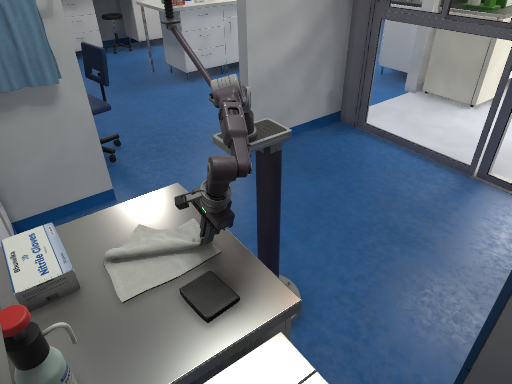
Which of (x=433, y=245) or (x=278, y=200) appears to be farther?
(x=433, y=245)

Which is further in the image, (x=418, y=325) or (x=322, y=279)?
(x=322, y=279)

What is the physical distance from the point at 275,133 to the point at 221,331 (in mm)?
779

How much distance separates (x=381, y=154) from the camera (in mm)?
3243

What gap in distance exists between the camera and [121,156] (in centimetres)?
329.4

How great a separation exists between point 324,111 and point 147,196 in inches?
109.88

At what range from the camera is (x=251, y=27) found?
2.775 m

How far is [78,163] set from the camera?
8.091 feet

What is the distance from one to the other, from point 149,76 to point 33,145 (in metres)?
3.204

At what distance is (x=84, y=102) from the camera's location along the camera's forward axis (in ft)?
7.607

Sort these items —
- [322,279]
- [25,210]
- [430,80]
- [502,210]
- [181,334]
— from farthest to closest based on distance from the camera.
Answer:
[430,80], [502,210], [25,210], [322,279], [181,334]

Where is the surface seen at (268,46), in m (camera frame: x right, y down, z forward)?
(0.097, -1.133, 2.939)

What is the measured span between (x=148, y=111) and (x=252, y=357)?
3.781 meters

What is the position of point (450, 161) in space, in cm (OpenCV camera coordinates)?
(155.3, -24.3, 301.4)

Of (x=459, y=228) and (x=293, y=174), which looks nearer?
(x=459, y=228)

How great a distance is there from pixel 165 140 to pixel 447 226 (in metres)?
2.461

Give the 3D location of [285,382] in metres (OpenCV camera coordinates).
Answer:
(0.055, 0.357, 0.708)

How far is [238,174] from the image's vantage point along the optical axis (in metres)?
0.783

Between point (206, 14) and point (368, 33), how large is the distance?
2241mm

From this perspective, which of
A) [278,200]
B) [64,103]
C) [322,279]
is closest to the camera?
[278,200]

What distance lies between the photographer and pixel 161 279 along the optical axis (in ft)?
2.934

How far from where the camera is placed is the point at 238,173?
782 mm

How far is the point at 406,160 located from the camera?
10.335ft
